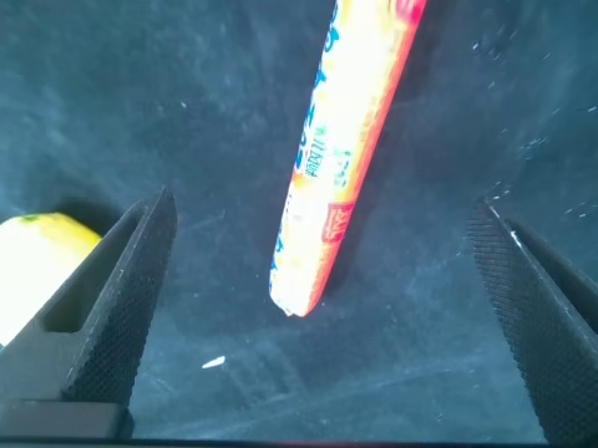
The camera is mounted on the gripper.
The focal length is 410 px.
Along the viewing axis, pixel [460, 200] lies beyond pixel [561, 373] by 88 millimetres.
Taking depth into account, pixel [561, 373] and pixel [540, 130] are 102 millimetres apart.
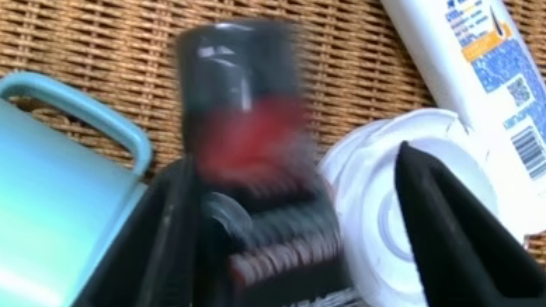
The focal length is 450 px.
Taking depth into account, pixel [185, 9] and pixel [535, 181] are 195 millimetres apart.
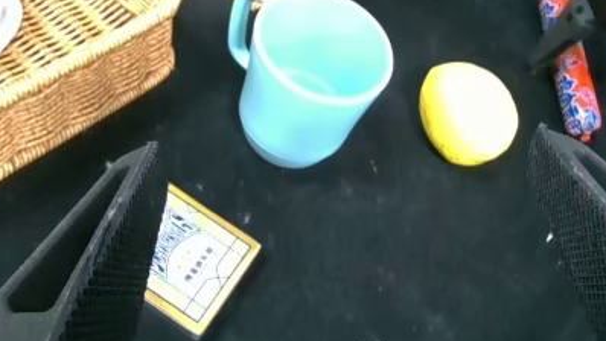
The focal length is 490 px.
Taking depth into account, pixel [594, 15] and pixel [448, 160] are 157 millimetres apart.
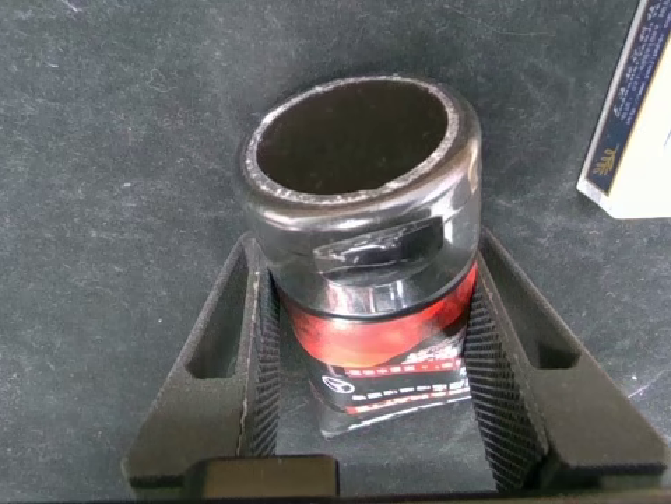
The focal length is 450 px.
Taking depth into account, pixel [299, 192] and pixel [509, 409] are 52 millimetres apart.
